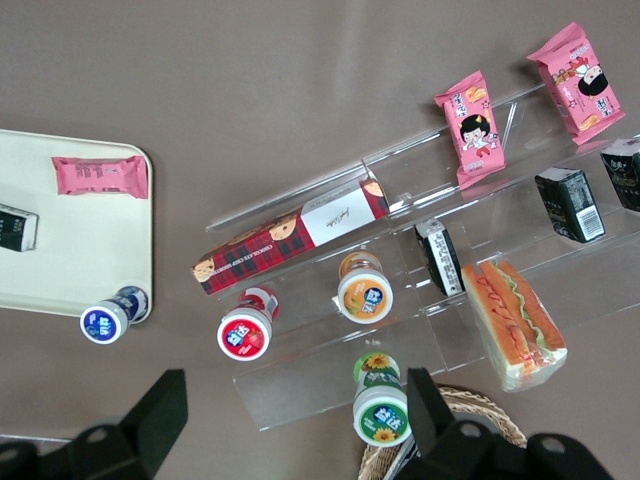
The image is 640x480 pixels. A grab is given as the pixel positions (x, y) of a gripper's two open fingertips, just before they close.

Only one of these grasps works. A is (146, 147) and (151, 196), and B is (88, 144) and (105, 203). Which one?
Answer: B

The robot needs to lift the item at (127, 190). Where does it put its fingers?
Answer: [[103, 149], [111, 198]]

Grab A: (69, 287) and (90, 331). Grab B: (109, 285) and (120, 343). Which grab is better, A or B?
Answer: B

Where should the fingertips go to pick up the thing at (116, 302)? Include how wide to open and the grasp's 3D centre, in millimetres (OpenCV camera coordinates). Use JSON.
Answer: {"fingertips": [[96, 294], [132, 335]], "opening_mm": 75, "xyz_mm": [-291, 103, 531]}

